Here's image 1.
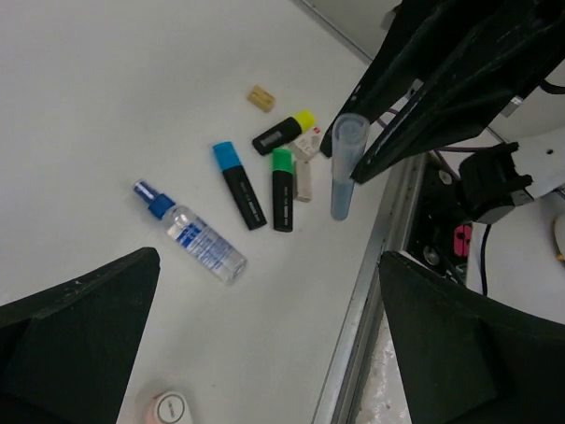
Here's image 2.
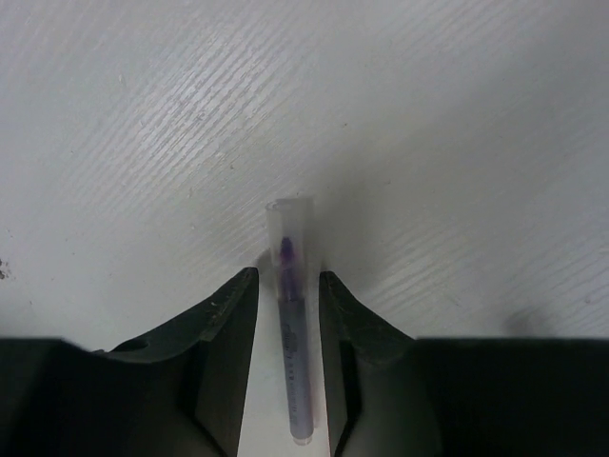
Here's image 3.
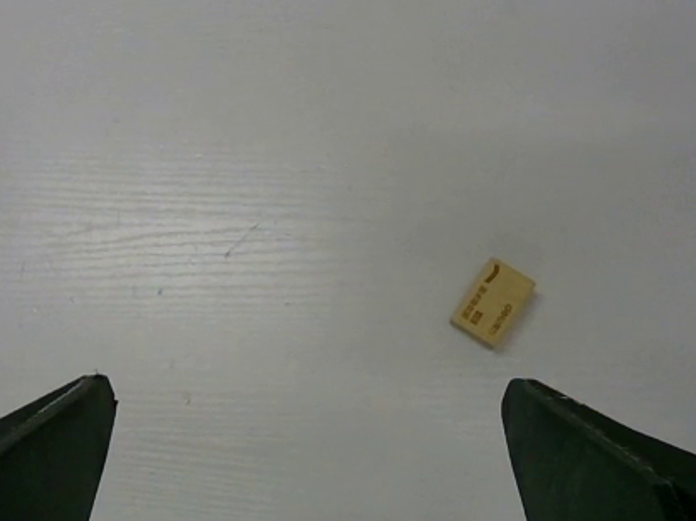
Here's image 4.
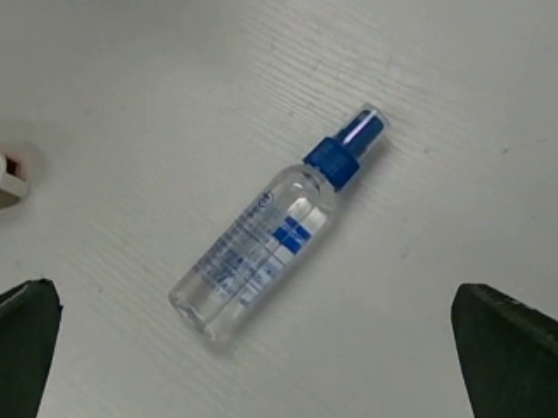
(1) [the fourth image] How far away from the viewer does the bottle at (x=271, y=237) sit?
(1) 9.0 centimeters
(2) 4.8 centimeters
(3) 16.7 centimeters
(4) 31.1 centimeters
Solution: 4
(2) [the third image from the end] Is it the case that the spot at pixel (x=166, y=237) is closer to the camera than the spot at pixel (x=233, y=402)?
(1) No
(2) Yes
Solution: 1
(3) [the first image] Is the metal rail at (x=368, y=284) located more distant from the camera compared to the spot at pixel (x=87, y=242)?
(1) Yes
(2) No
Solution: 1
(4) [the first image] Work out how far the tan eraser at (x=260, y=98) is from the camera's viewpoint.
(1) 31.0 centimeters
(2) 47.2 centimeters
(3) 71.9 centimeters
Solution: 2
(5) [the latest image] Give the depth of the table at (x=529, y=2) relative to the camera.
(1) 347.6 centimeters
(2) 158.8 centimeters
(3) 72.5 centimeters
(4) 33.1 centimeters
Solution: 4
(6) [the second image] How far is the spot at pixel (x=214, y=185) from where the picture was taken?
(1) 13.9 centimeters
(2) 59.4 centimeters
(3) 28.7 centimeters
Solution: 1
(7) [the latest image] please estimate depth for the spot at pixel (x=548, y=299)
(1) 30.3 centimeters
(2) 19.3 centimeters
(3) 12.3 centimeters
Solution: 1
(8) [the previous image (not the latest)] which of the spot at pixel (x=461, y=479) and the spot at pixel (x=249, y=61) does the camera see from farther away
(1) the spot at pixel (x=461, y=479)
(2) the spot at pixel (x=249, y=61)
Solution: 2
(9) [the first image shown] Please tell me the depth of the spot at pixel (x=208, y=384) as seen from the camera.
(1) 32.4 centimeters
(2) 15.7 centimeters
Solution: 1
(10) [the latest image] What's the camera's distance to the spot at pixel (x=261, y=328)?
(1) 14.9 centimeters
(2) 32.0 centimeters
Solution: 2
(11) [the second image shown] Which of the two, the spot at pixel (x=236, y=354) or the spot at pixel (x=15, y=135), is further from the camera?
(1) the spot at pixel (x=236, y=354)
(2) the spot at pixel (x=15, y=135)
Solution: 2
